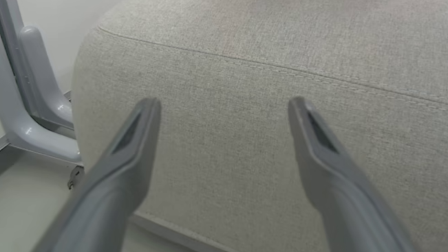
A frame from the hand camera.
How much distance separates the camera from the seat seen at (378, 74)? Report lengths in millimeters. 249
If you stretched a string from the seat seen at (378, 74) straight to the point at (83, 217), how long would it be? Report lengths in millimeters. 237
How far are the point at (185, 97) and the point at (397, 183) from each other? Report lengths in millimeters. 182
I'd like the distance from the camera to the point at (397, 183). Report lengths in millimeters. 251
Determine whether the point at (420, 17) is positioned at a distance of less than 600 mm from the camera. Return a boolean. True
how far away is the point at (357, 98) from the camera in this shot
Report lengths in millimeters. 248
